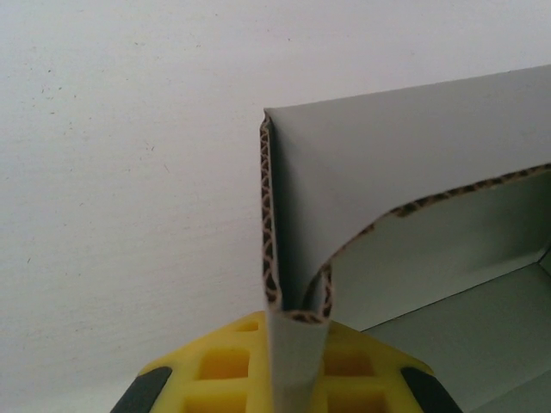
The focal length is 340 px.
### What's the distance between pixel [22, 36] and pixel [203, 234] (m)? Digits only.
0.118

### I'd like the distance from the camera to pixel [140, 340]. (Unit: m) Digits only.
0.129

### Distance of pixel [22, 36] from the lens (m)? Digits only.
0.147

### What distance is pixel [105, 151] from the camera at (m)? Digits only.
0.142

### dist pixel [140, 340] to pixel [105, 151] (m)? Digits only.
0.078

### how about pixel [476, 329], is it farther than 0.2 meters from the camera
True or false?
False.

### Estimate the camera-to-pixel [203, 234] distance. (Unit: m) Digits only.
0.143

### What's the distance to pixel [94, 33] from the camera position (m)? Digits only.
0.153

